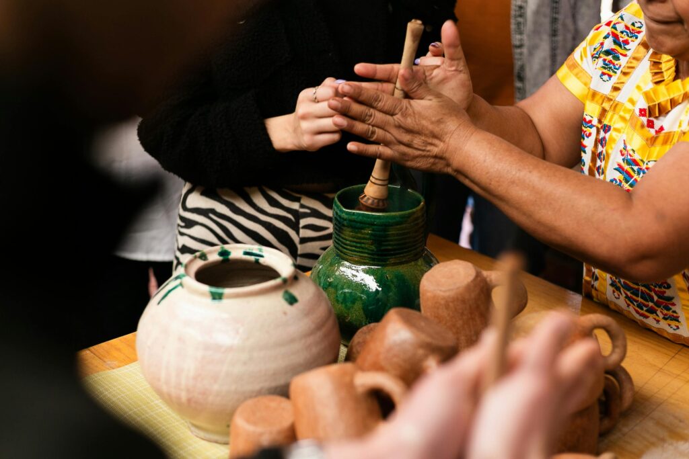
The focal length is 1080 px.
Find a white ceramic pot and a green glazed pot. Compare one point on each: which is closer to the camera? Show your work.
White ceramic pot: at (233, 334), depth ~ 119.0 cm
Green glazed pot: at (374, 258), depth ~ 141.8 cm
Comparison: 119.0 < 141.8
Closer: white ceramic pot
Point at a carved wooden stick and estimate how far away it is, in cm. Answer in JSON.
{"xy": [382, 167], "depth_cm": 147.7}
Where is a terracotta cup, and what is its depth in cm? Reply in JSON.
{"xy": [340, 400], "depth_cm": 111.9}
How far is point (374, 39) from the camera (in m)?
1.841
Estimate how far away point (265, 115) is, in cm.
181.2
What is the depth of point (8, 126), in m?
0.851
